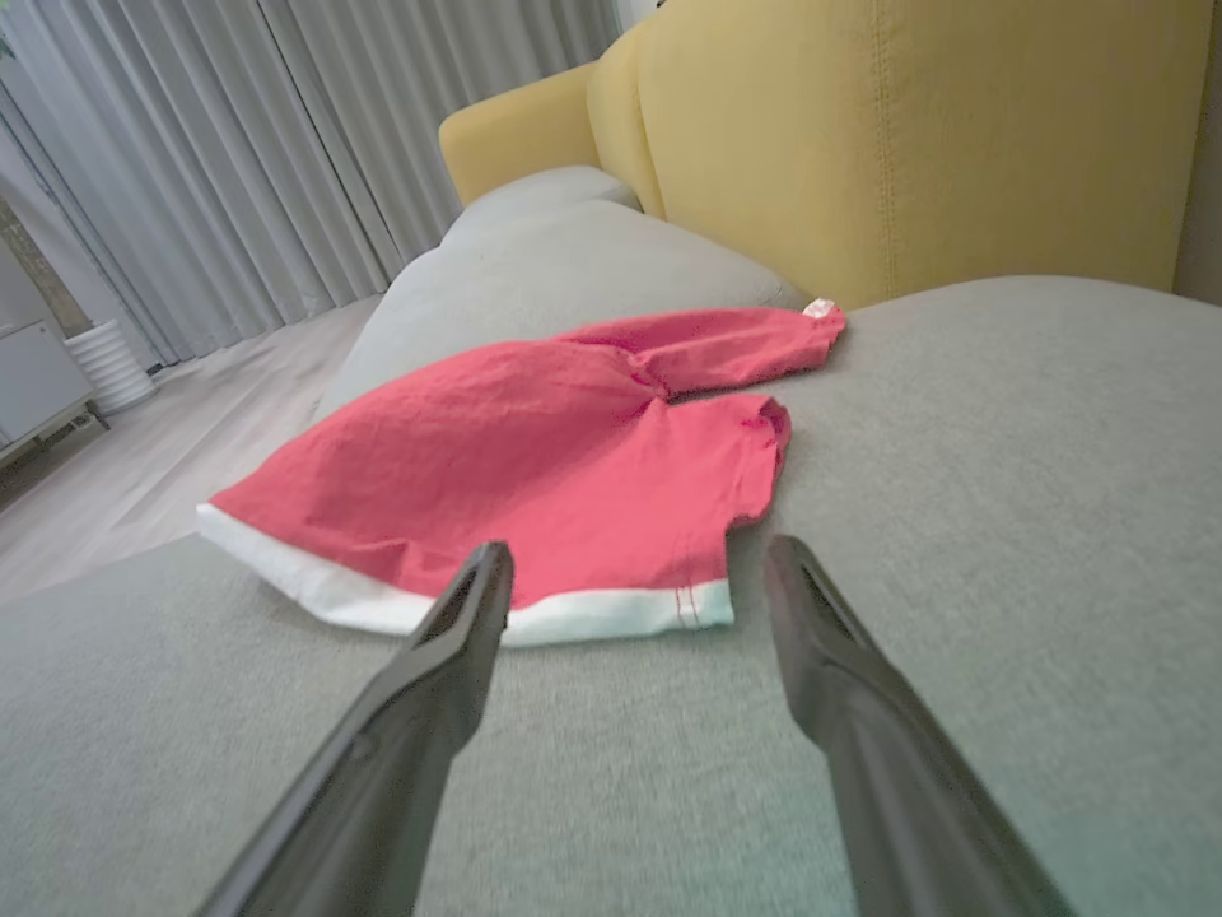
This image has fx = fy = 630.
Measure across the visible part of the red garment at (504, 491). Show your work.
Actual size ≈ 24.6 cm
Edge pixels: (203, 529), (781, 458)
Size in the image = √((781 - 203)² + (529 - 458)²) = 582 px
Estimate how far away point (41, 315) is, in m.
2.69
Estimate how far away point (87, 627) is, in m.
0.33
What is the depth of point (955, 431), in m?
0.26
